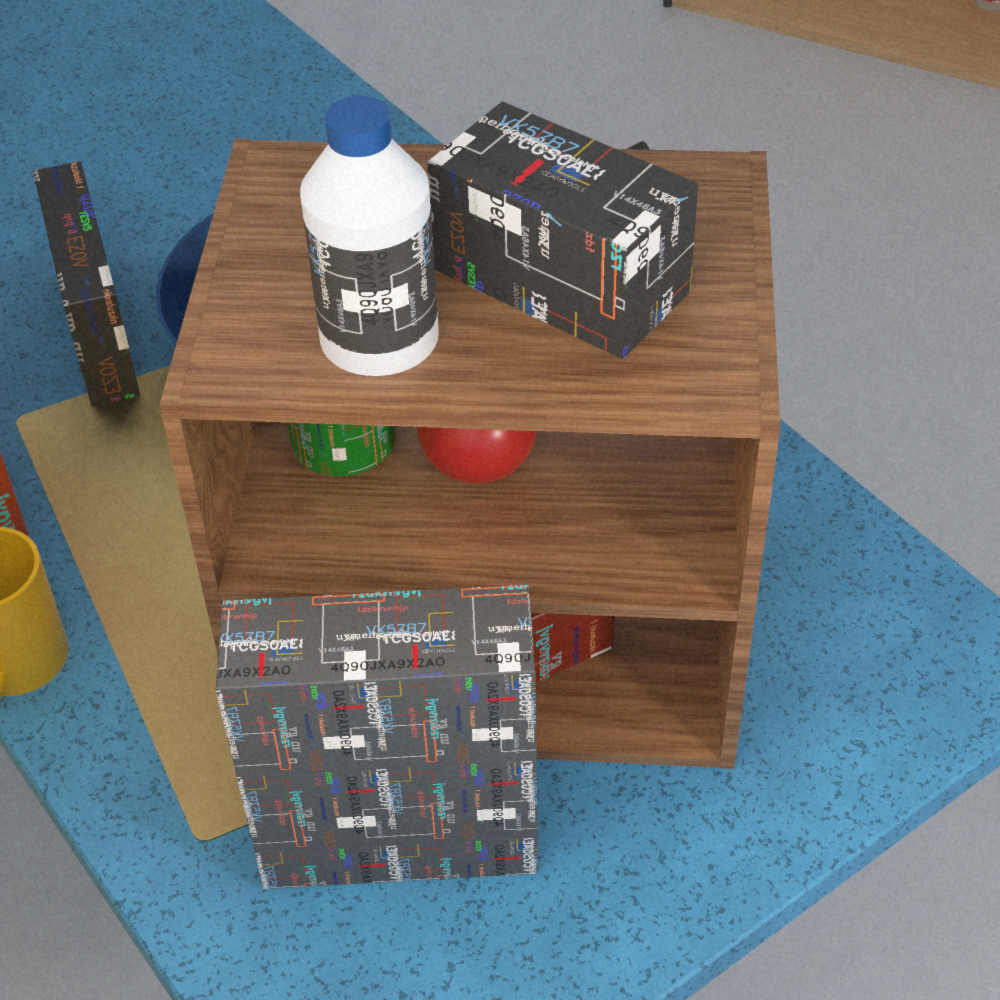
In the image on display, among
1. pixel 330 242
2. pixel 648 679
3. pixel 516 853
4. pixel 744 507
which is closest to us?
pixel 330 242

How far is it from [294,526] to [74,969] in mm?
823

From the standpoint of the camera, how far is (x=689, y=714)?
1.099 meters

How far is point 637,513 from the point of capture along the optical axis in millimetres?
1019

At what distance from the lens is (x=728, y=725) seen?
1.048m

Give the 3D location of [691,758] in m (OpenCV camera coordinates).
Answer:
(0.117, 0.158, 1.078)

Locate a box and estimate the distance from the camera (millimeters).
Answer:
(383, 733), 922 millimeters

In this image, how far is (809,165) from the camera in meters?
2.463

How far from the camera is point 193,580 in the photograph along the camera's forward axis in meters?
1.193

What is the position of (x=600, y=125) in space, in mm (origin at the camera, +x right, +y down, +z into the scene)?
(145, -540, 2537)

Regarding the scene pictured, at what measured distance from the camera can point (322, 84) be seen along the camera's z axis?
1.583 m

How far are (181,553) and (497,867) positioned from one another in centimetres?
33.5

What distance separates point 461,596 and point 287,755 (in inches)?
4.96

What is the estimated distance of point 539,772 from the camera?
1.085 meters

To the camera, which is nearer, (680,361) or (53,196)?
(680,361)

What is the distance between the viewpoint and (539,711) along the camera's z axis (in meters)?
1.103

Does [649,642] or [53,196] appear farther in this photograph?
[53,196]

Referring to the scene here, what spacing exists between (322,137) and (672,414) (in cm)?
75.5
